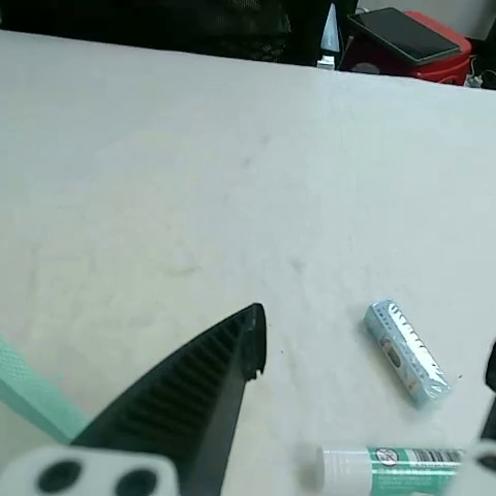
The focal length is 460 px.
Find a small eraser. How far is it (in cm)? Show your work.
Location: (384, 319)
Edges: (374, 303), (436, 399)
Size in pixels = √((436 − 374)² + (399 − 303)²) = 114 px
Real size ≈ 6.0 cm
Distance from the camera = focal length × real size / size in pixels = 460 × 6.0 / 114 = 24.2 cm
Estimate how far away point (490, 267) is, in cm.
31.9
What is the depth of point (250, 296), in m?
0.275
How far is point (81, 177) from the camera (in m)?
0.319
